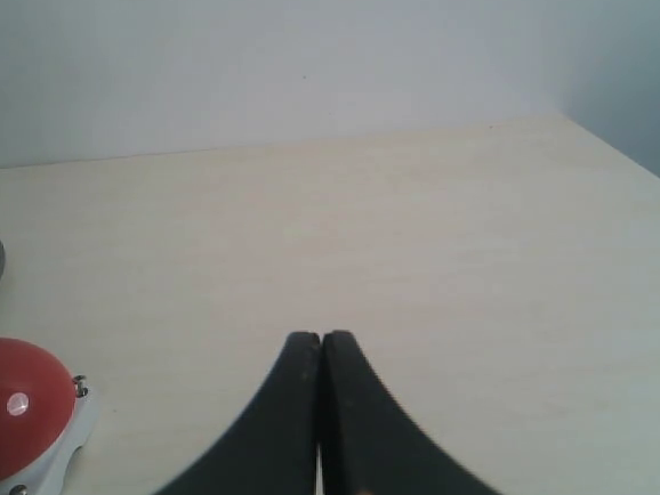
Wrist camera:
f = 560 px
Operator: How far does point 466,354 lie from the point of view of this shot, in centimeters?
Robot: 39.6
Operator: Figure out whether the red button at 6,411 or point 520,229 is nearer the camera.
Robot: red button at 6,411
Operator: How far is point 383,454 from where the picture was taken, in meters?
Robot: 0.075
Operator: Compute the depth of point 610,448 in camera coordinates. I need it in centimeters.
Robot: 33.5
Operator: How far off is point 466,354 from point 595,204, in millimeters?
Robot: 264
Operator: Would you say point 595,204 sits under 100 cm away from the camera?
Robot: yes
